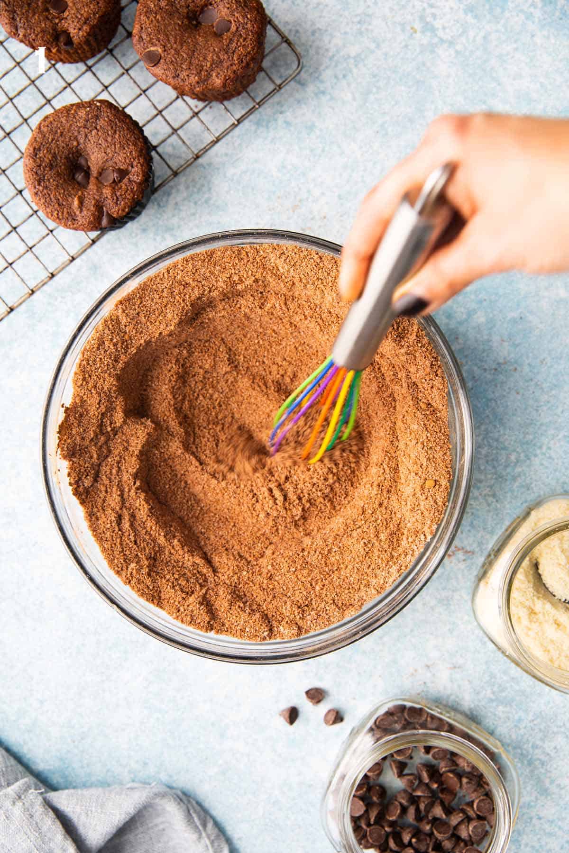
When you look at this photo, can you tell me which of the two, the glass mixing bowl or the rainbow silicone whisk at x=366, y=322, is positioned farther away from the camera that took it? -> The glass mixing bowl, I'd say.
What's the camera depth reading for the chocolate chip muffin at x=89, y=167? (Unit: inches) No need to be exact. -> Roughly 22 inches from the viewpoint.
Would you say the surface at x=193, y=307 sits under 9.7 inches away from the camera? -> nope
